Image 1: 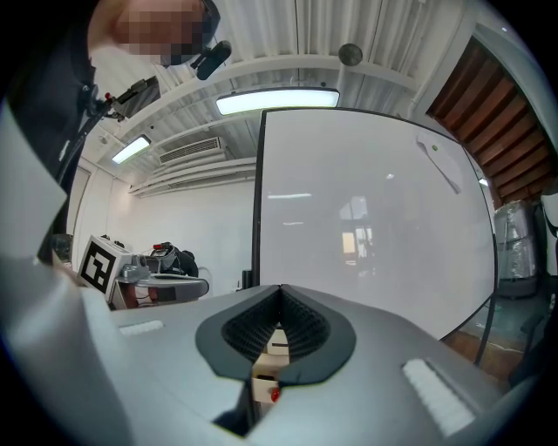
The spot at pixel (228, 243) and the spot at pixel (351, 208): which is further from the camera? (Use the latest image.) Of the pair the spot at pixel (228, 243) and the spot at pixel (351, 208), the one farther out is the spot at pixel (228, 243).
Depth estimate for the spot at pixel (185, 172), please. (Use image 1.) The distance from the camera to the spot at pixel (185, 172) is 2000 mm.
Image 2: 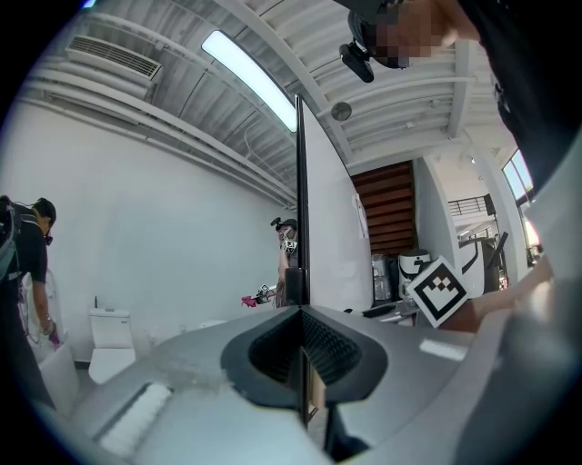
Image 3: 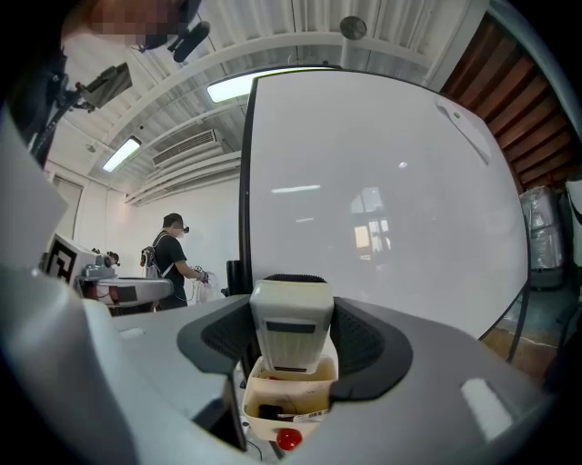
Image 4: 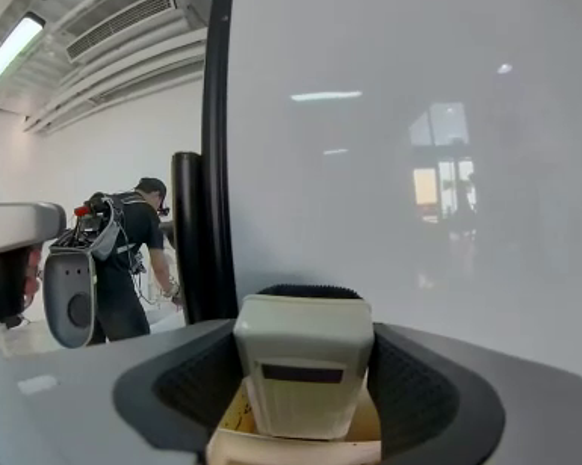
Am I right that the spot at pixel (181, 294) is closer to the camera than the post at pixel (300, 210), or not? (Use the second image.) Nope.
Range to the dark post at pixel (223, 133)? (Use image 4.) The range from the camera to the dark post at pixel (223, 133) is 146 mm.
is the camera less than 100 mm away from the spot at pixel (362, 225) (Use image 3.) Nope.
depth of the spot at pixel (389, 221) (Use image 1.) The camera depth at the spot at pixel (389, 221) is 286 mm.
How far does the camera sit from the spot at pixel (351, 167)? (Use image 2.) Measured from the camera, the spot at pixel (351, 167) is 1760 mm away.
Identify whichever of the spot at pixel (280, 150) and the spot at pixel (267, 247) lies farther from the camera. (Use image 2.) Of the spot at pixel (280, 150) and the spot at pixel (267, 247), the more distant from the viewpoint is the spot at pixel (267, 247).
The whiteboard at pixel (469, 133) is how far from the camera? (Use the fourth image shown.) The camera depth at the whiteboard at pixel (469, 133) is 119 mm.
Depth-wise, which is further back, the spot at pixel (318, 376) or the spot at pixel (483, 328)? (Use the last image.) Comparing the spot at pixel (318, 376) with the spot at pixel (483, 328), the object at greater depth is the spot at pixel (483, 328).
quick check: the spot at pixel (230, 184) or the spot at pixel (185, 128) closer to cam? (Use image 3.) Of the spot at pixel (230, 184) and the spot at pixel (185, 128), the shallower in depth is the spot at pixel (185, 128).
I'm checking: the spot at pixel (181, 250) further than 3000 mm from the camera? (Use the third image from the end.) Nope.
